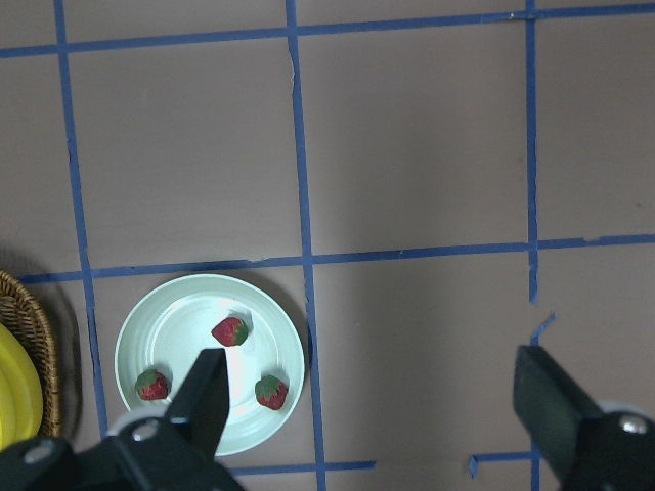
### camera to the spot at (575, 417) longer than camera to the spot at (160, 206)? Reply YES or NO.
NO

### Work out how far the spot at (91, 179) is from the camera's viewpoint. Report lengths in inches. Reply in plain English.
19.9 inches.

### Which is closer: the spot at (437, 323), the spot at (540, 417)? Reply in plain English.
The closer one is the spot at (540, 417).

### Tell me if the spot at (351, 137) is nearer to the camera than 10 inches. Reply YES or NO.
NO

